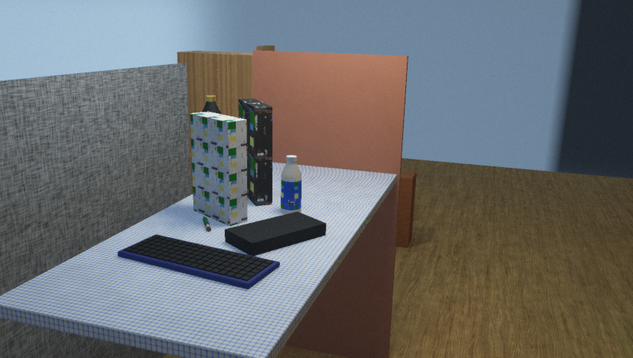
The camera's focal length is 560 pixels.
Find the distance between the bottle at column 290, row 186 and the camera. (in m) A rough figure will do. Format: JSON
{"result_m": 1.6}

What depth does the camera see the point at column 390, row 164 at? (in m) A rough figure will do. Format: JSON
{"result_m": 2.1}

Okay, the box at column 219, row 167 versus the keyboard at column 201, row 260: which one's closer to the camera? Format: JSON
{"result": "keyboard"}

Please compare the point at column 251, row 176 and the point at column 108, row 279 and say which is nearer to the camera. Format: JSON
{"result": "point at column 108, row 279"}

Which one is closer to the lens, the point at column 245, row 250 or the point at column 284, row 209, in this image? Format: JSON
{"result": "point at column 245, row 250"}

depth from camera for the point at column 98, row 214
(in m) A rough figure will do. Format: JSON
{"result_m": 1.8}

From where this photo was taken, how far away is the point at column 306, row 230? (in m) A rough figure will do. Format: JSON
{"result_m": 1.4}

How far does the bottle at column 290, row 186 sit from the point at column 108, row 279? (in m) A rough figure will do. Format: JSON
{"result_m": 0.6}

